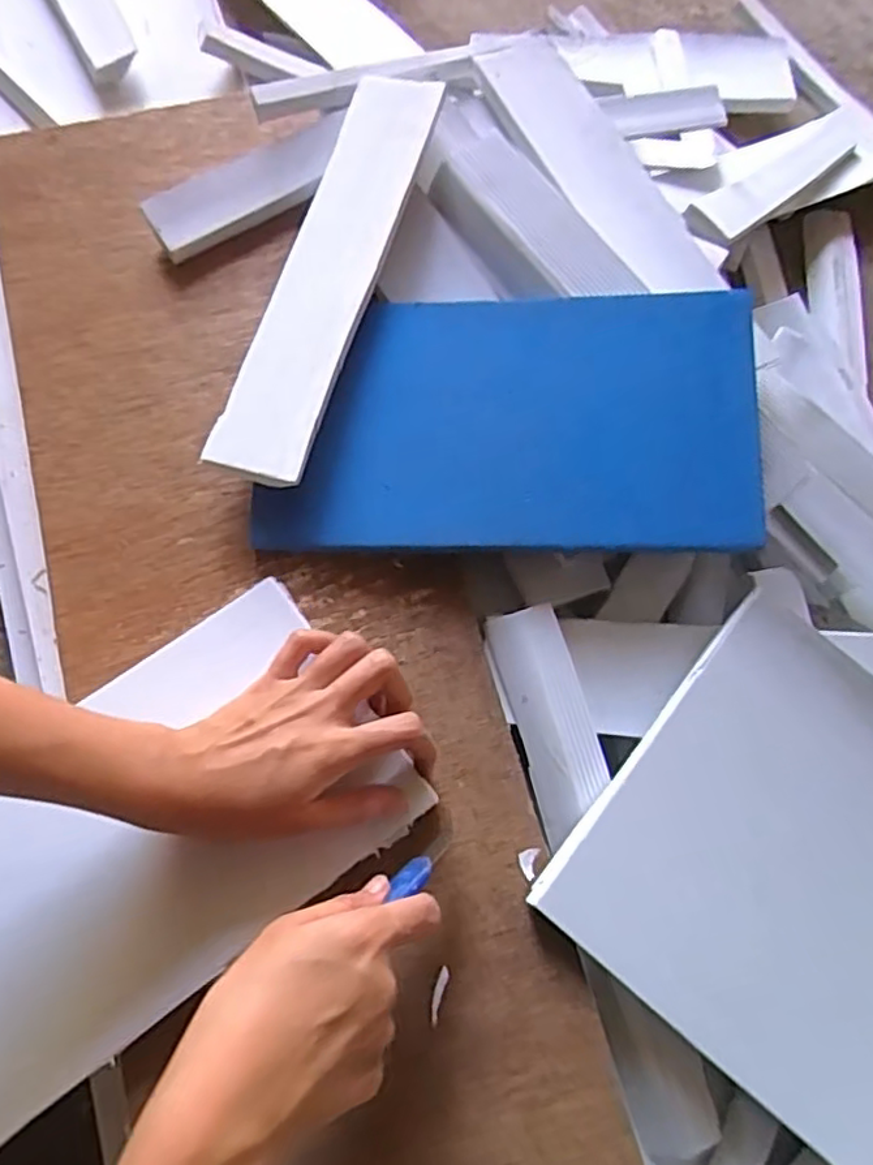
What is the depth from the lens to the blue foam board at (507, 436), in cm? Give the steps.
Edges: (251, 490), (763, 486)
Actual size parallel to the image plane ≈ 29.4 cm
Size in pixels = √((763 - 251)² + (490 - 486)²) = 512 px
Focal length ≈ 750 px
Depth = focal length · actual size / size in pixels = 750 · 29.4 / 512 = 43.1 cm
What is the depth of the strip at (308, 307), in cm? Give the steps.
Edges: (406, 80), (246, 477)
Actual size parallel to the image plane ≈ 25.7 cm
Size in pixels = √((406 - 246)² + (477 - 80)²) = 428 px
Depth = focal length · actual size / size in pixels = 750 · 25.7 / 428 = 45.0 cm
